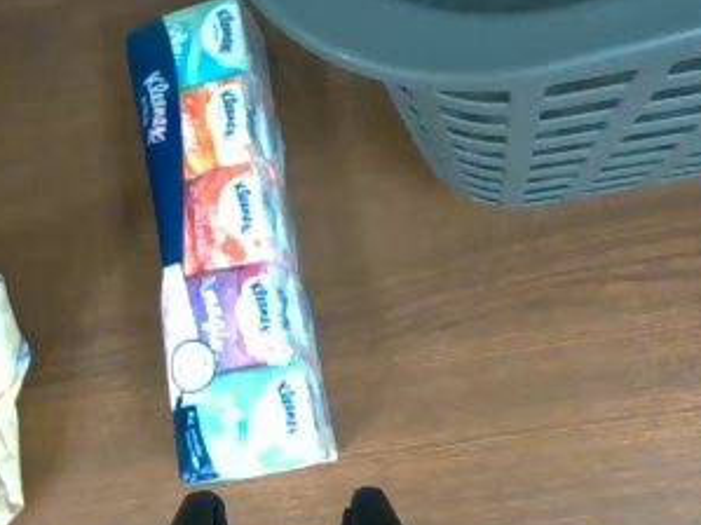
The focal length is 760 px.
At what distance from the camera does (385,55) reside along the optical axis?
0.553ft

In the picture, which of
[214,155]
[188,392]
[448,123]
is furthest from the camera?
[214,155]

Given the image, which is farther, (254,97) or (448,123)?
(254,97)

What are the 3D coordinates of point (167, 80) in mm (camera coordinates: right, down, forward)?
(-104, -103, 430)

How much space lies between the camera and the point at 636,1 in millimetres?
162

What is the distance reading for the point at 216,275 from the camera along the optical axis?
0.399 meters

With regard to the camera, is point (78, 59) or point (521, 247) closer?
point (521, 247)

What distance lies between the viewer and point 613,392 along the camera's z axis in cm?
41.0

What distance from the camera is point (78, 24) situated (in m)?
0.520

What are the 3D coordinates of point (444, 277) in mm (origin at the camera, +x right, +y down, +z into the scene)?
(53, 9, 439)

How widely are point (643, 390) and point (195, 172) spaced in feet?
0.876

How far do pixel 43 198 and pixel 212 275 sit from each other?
0.547ft

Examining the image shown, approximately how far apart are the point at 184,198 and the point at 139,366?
0.114m

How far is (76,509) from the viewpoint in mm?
443

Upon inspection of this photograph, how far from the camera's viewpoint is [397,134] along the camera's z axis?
46.3cm

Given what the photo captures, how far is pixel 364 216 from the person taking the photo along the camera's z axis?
45.4cm

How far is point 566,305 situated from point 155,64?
269mm

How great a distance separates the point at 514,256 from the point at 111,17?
0.316 meters

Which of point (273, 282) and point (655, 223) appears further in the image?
point (655, 223)

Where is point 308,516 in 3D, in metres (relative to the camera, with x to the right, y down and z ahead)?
(-0.024, 0.141, 0.421)

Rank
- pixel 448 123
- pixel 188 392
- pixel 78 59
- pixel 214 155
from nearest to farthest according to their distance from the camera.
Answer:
1. pixel 448 123
2. pixel 188 392
3. pixel 214 155
4. pixel 78 59

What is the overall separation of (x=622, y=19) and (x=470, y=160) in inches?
6.13

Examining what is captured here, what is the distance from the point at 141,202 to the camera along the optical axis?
0.480 meters
